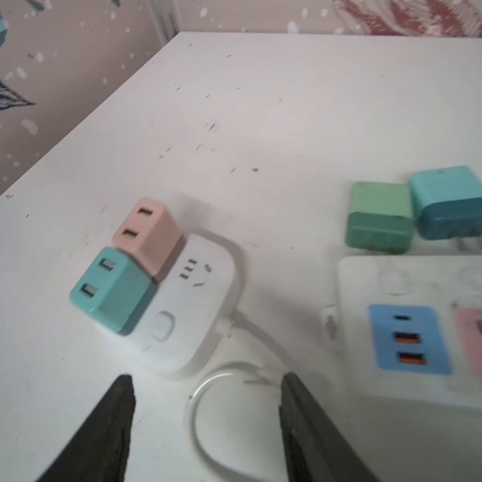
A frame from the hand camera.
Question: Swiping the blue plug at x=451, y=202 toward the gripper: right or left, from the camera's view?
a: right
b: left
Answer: b

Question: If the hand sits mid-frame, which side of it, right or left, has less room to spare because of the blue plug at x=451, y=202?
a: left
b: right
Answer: b

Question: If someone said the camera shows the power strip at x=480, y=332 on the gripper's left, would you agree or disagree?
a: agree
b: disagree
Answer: b

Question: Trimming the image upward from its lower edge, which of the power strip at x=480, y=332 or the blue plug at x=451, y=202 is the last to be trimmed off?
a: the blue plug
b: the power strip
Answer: a

